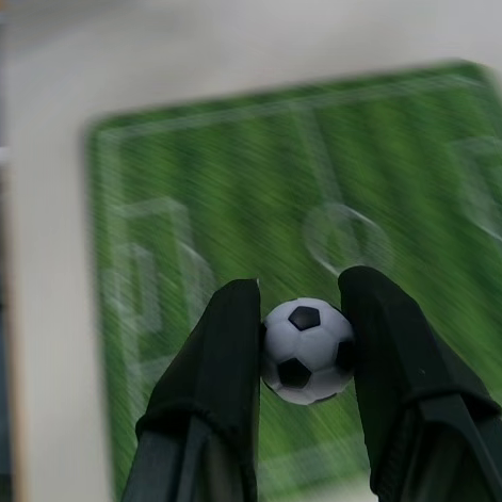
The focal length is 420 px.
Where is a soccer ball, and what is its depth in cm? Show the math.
Position in the image: (307, 347)
Endpoints: (306, 404), (310, 299)
Span in pixels = sqrt((310 - 306)**2 + (404 - 299)**2) = 105 px
Real span ~ 2.1 cm
Depth = focal length * real span / span in pixels = 420 * 2.1 / 105 = 8.4 cm
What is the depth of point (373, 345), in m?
0.073
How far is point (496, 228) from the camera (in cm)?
20.6
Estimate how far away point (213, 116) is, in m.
0.232
